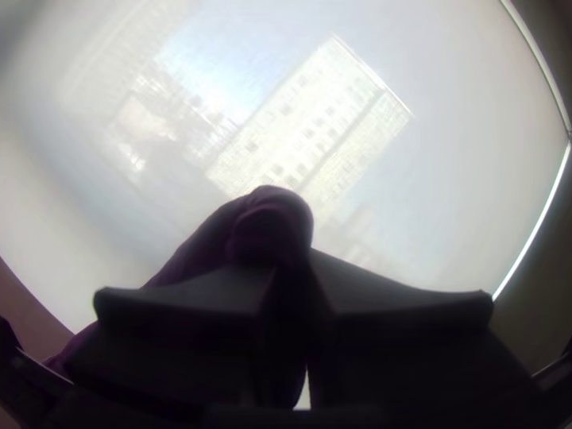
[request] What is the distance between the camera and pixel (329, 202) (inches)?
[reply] approximately 19.2 inches
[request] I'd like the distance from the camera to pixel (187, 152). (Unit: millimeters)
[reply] approximately 432 millimeters
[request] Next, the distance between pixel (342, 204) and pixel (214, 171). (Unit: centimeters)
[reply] approximately 23.5 centimeters
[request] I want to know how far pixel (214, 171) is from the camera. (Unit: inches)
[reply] approximately 17.6 inches
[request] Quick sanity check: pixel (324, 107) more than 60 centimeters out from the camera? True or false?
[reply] false
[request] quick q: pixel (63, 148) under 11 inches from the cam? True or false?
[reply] false
